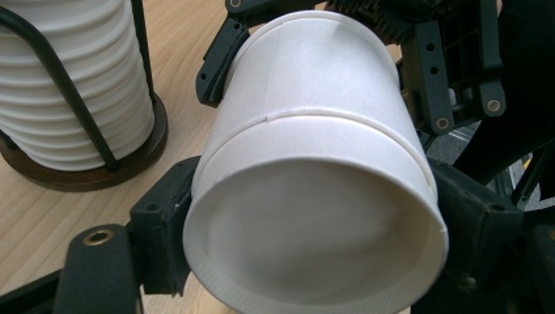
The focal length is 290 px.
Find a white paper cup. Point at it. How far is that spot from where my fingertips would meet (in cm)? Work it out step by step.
Where the fingertips would meet: pixel (301, 175), depth ≈ 11.4 cm
White paper cup: pixel (314, 232), depth ≈ 7.3 cm
Ahead = object depth - fingertip depth = 7.3 - 11.4 = -4.1 cm
Right of the fingertips ≈ 0.0 cm
Down from the fingertips ≈ 1.2 cm
Total distance = sqrt(ahead^2 + right^2 + down^2) = sqrt((-4.1)^2 + 0.0^2 + 1.2^2) = 4.3 cm
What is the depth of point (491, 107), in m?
0.12
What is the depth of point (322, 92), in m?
0.07
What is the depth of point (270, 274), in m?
0.08
